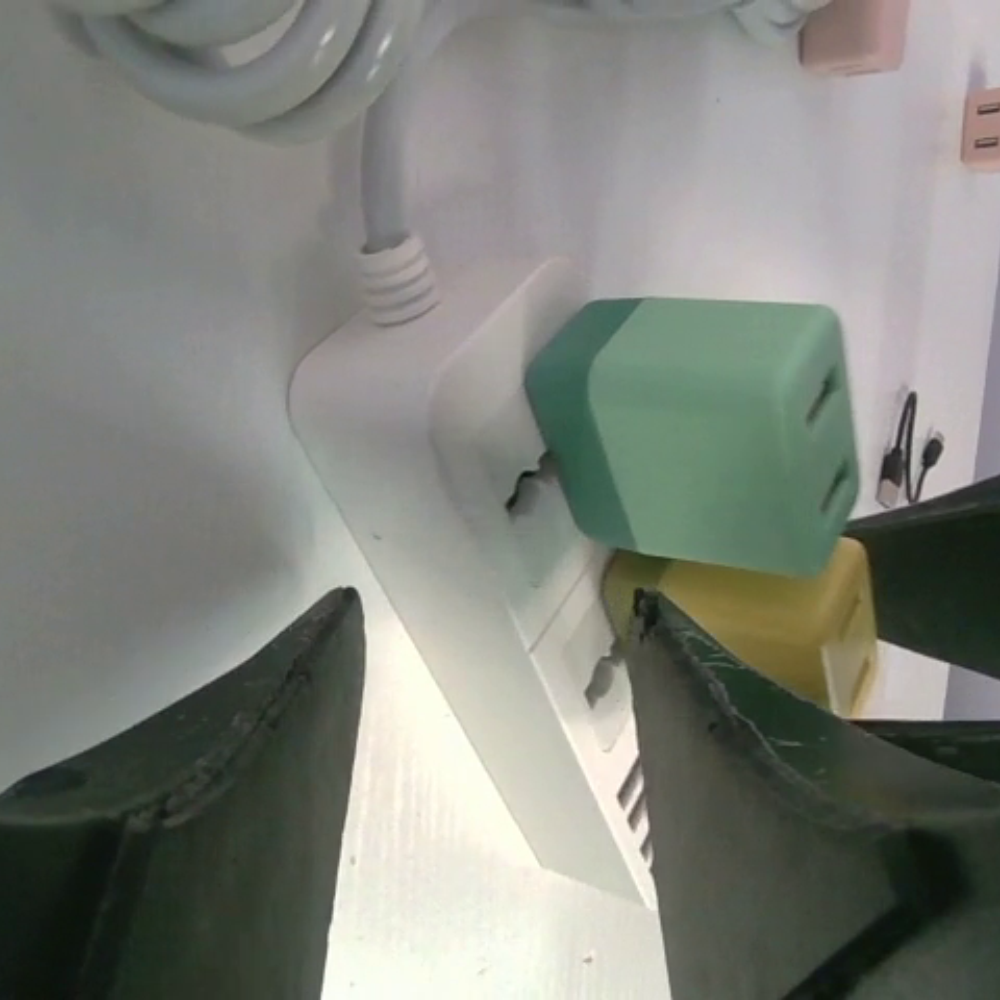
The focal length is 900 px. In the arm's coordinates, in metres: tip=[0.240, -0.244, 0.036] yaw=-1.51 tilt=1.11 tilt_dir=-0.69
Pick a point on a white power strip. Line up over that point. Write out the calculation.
White power strip: pixel (419, 503)
Going straight down, the gripper lands at: (469, 604)
Offset right in the image ≈ -0.008 m
Offset up in the image ≈ 0.019 m
Image right, in the arm's axes = (cos(yaw), sin(yaw)) = (cos(-1.51), sin(-1.51)) = (0.061, -0.998)
Image up, in the arm's axes = (-sin(yaw), cos(yaw)) = (0.998, 0.061)
Move = offset right × image right + offset up × image up = -0.008 × (0.061, -0.998) + 0.019 × (0.998, 0.061) = (0.018, 0.009) m
Target = tip + move = (0.240, -0.244) + (0.018, 0.009) = (0.258, -0.235) m
Distance to move = √(0.018² + 0.009²) = 0.02012 m
Already lined up (within 0.02 m)? 0.02012 ≥ 0.02, so no
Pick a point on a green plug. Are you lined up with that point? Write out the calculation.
Green plug: pixel (703, 436)
Going straight down, the gripper lands at: (469, 604)
Offset right in the image ≈ 0.009 m
Offset up in the image ≈ 0.031 m
Image right, in the arm's axes = (cos(yaw), sin(yaw)) = (cos(-1.51), sin(-1.51)) = (0.061, -0.998)
Image up, in the arm's axes = (-sin(yaw), cos(yaw)) = (0.998, 0.061)
Move = offset right × image right + offset up × image up = 0.009 × (0.061, -0.998) + 0.031 × (0.998, 0.061) = (0.031, -0.007) m
Target = tip + move = (0.240, -0.244) + (0.031, -0.007) = (0.271, -0.251) m
Distance to move = √(0.031² + (-0.007)²) = 0.032 m
Lined up (within 0.02 m)? 0.032 ≥ 0.02, so no
